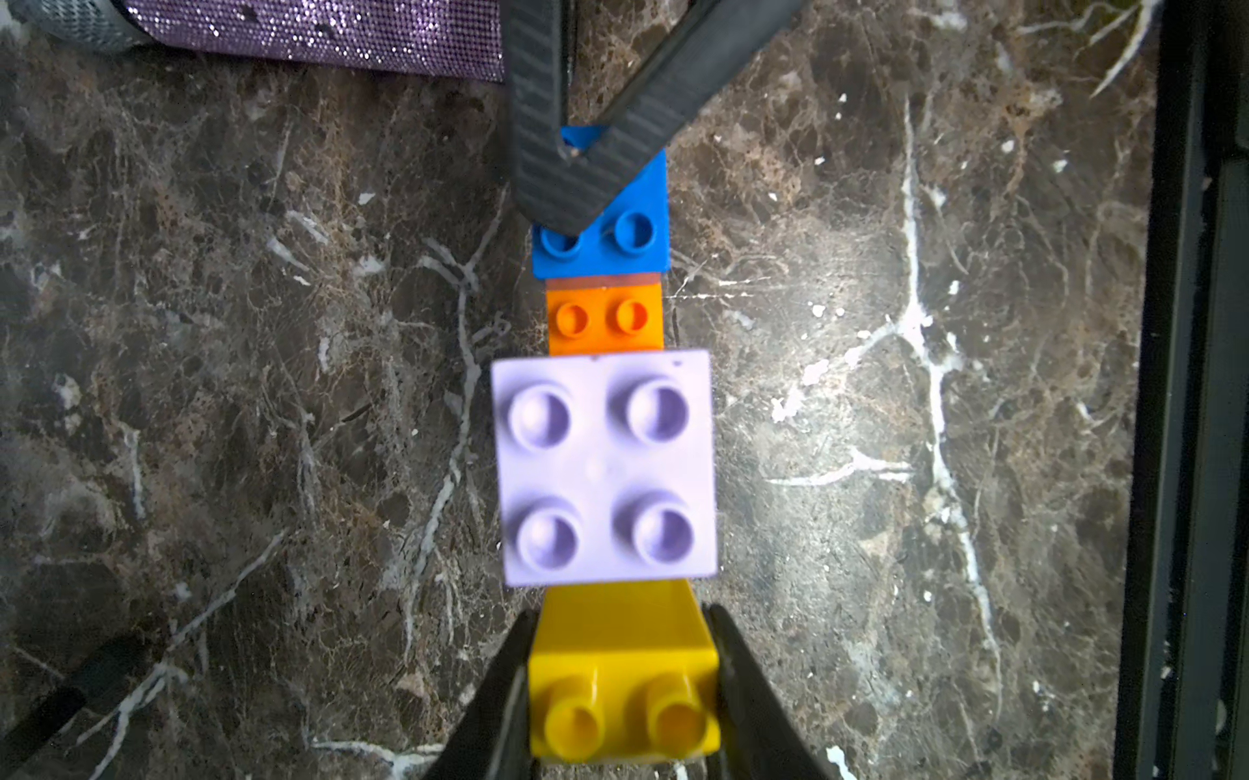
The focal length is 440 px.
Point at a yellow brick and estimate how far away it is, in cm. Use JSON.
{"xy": [622, 656], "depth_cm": 7.1}
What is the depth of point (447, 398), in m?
0.219
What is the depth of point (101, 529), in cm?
22.4
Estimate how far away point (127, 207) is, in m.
0.217
